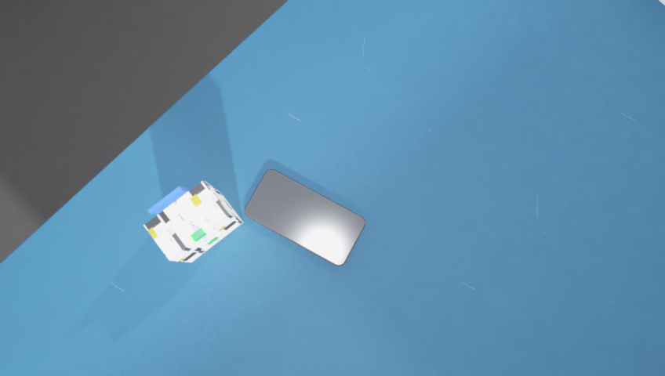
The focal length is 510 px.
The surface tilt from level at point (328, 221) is 0 deg.
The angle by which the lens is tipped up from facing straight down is 10 deg.
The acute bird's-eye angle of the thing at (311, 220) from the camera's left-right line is 29 deg.
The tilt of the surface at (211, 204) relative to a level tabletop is 0 deg.
